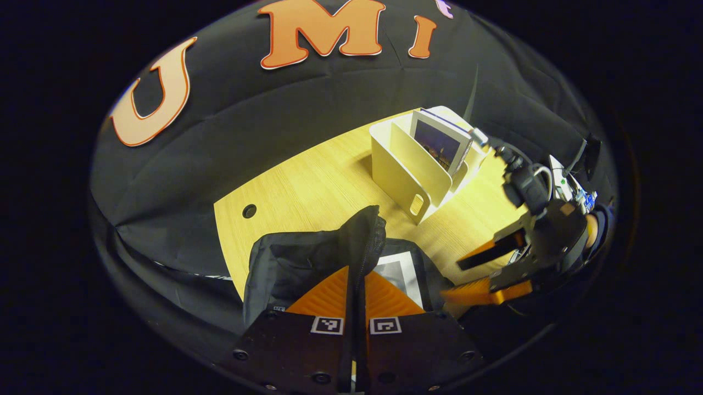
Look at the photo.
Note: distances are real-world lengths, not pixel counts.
I want to know how far point (430, 317) is from point (324, 265). Tell me briefly. Answer: Roughly 30.5 cm in a straight line.
How far is point (471, 221) from where the picture was taken? Tell me briefly. Answer: The depth is 41.5 cm.
Camera-to-point (324, 265) range? Tell me briefly. Answer: Looks like 34.0 cm.
Tell me how far into the scene point (307, 169) sits, measured from the camera. Tell me briefly. Answer: Depth: 57.8 cm.
distance camera point (388, 317)
Tell me briefly. Answer: It's roughly 6.7 cm from the lens.
